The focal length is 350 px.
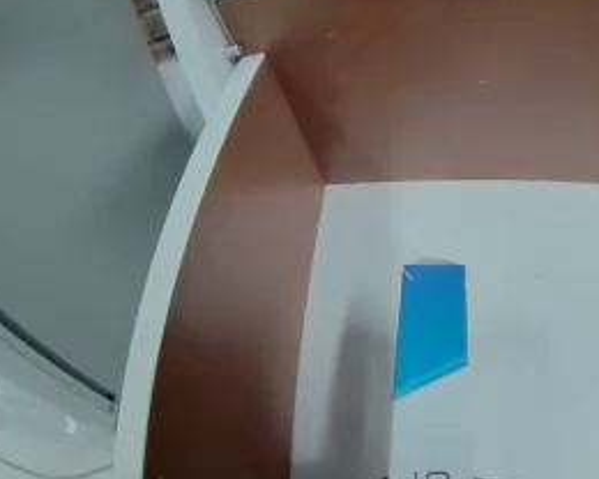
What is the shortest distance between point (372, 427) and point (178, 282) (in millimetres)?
107

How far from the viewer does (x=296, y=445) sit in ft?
0.50

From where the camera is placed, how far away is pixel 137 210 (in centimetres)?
67.8

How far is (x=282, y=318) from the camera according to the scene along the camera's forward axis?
160 millimetres

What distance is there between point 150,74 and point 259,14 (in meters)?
0.69

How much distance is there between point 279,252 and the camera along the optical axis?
0.16m

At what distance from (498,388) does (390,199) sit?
4.77 inches

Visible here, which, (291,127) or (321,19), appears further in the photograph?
(291,127)

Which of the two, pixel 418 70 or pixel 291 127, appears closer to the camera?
pixel 418 70

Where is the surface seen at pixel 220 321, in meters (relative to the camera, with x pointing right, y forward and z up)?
(-0.027, 0.119, -0.026)

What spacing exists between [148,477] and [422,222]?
0.550ft

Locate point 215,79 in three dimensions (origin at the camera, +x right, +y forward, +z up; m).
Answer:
(-0.036, 0.146, 0.064)

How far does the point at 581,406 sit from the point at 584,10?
6.79 inches

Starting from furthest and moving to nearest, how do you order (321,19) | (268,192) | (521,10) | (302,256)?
(302,256) → (268,192) → (321,19) → (521,10)

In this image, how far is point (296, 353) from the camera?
0.561ft

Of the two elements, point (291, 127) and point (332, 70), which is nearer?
point (332, 70)

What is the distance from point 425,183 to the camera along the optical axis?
198mm

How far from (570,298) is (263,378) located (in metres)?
0.15

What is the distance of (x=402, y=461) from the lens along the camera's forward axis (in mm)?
80

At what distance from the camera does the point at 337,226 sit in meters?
0.20

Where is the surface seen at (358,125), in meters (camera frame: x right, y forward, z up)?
(0.027, 0.174, 0.057)

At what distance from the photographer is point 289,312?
168 mm

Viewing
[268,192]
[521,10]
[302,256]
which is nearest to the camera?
[521,10]
